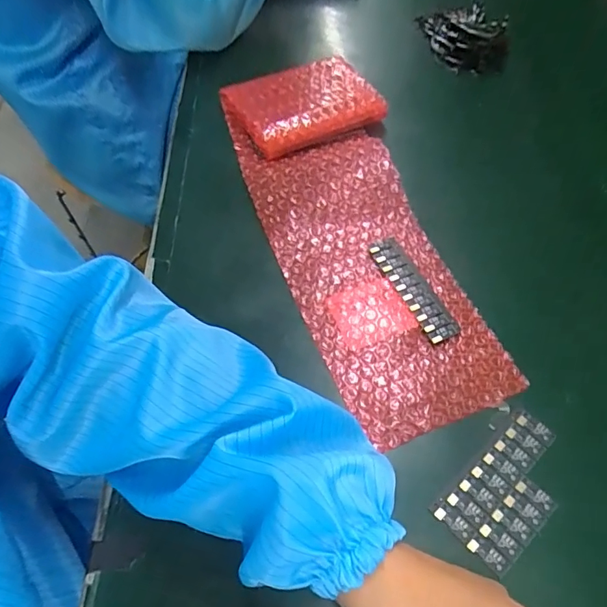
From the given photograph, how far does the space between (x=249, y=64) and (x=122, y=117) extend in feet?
0.773

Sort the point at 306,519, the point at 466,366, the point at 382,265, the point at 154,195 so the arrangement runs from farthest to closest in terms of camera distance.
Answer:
1. the point at 154,195
2. the point at 382,265
3. the point at 466,366
4. the point at 306,519

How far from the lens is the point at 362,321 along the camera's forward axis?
33.2 centimetres

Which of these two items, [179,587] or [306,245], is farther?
[306,245]

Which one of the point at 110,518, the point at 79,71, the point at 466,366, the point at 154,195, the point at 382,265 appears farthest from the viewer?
the point at 154,195

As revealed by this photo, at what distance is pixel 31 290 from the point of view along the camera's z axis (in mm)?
227

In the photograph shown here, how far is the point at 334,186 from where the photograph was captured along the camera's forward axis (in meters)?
0.388

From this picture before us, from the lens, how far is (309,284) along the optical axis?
1.154 feet

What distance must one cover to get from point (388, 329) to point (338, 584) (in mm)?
185

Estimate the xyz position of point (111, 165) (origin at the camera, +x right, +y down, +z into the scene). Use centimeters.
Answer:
(-28.3, -20.0, 73.4)

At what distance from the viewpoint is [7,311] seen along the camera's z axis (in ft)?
0.725

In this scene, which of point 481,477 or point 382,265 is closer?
point 481,477

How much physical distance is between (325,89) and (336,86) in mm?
12

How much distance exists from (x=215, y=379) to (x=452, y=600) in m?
0.154

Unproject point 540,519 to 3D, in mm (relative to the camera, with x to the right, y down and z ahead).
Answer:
(142, 129, 247)

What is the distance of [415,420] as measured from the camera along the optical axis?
0.285 metres

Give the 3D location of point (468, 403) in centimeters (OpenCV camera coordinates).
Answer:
(11.0, 6.7, 28.9)

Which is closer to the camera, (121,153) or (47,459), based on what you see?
(47,459)

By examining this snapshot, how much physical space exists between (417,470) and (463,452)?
3.2cm

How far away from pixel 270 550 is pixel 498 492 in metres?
0.158

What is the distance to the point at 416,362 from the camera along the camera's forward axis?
1.016 feet

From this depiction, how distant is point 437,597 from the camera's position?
17.7 centimetres

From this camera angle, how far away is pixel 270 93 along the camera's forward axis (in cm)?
45.4
